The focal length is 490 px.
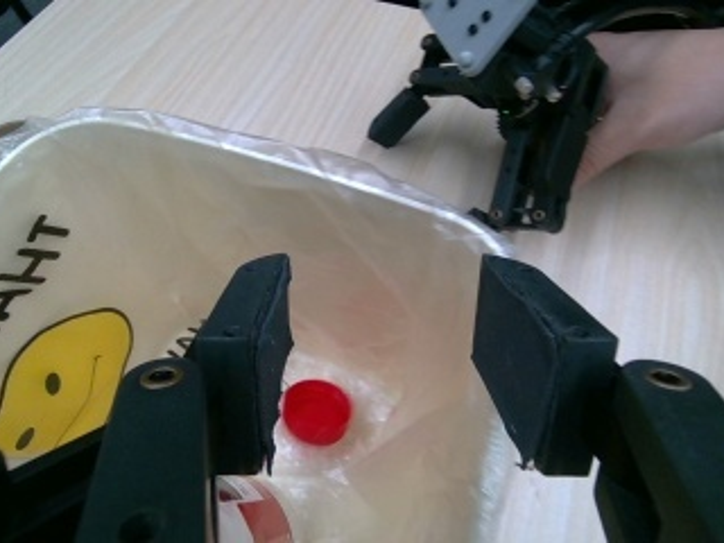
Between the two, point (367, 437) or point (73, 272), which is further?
point (367, 437)

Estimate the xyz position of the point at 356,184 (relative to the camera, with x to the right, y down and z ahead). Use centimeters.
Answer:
(-0.2, -2.5, 13.9)

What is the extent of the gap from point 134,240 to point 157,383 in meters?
0.141

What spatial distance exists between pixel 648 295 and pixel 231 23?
373mm

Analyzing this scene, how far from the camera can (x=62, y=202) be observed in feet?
0.531

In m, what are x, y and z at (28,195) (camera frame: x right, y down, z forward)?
(-0.106, -0.024, 0.151)

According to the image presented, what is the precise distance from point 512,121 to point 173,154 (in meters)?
0.172

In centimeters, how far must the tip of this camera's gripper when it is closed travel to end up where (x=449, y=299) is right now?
4.5

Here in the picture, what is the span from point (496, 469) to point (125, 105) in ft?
1.226

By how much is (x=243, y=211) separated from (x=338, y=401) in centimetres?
10.8

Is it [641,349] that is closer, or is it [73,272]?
[73,272]

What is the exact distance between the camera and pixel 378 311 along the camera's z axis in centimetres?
18.6

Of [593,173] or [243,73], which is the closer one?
[593,173]

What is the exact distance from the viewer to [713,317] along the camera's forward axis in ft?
0.903

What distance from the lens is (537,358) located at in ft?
0.261

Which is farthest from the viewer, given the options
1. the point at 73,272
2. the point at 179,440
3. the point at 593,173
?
the point at 593,173

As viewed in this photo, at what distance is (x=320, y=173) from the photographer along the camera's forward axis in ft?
0.465

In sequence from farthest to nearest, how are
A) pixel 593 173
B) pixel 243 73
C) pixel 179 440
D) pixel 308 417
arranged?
pixel 243 73 > pixel 593 173 > pixel 308 417 > pixel 179 440

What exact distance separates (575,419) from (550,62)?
0.181 metres

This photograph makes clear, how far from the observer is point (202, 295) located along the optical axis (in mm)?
233

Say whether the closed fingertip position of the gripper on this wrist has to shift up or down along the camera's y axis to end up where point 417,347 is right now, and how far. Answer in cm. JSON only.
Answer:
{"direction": "down", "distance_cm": 2.2}

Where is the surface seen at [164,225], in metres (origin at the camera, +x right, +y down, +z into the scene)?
(-0.078, -0.018, 0.190)

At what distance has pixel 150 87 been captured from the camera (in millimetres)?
372

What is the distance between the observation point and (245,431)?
3.05 inches

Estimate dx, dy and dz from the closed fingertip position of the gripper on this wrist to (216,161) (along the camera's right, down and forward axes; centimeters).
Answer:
(-5.2, -4.2, 4.0)

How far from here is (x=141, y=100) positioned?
365mm

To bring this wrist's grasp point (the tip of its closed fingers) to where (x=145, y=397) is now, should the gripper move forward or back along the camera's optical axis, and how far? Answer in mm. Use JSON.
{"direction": "back", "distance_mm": 49}
